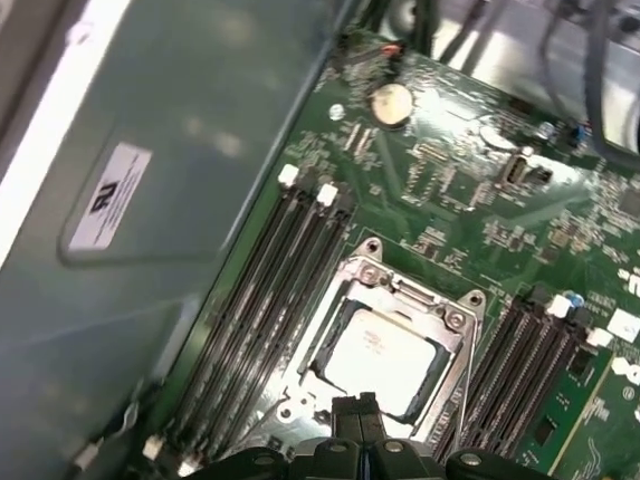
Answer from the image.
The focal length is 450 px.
Pixel (498, 459) or the cpu cover at (458, 319), farther from camera?
(A) pixel (498, 459) (B) the cpu cover at (458, 319)
B
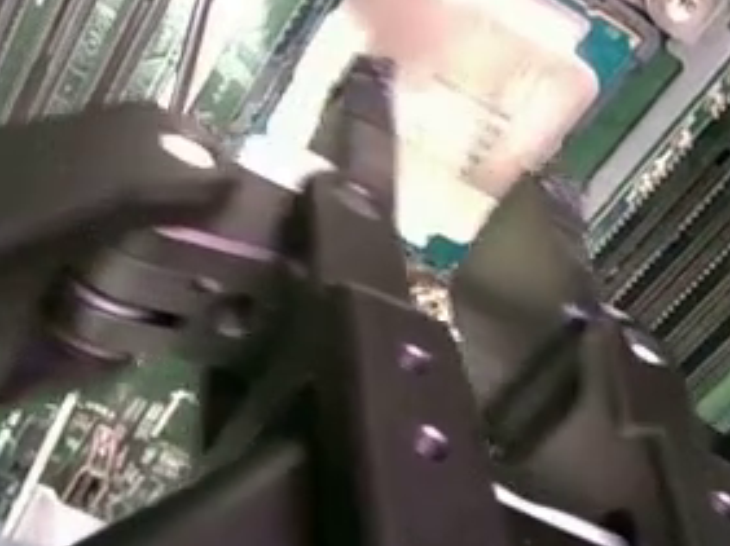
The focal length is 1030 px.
Pixel (174, 244) or pixel (586, 156), farther from camera?
(A) pixel (174, 244) (B) pixel (586, 156)
B
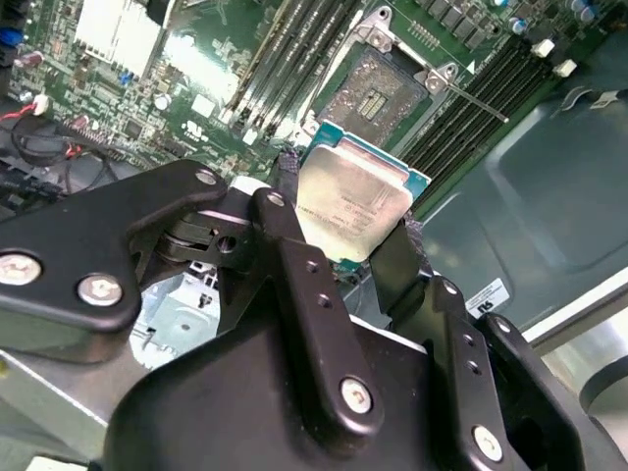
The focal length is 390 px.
The cpu at (358, 201) or pixel (261, 49), farther from camera?
(A) the cpu at (358, 201) (B) pixel (261, 49)
B
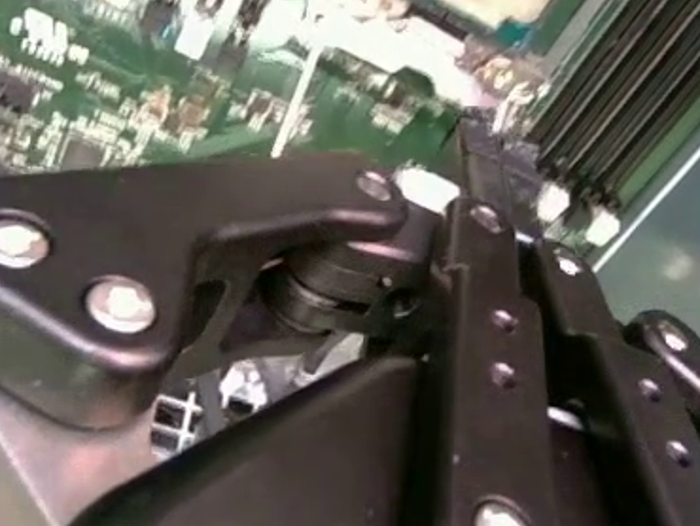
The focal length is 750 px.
Pixel (534, 2) or pixel (125, 332), farther from camera?
(A) pixel (534, 2) (B) pixel (125, 332)
A
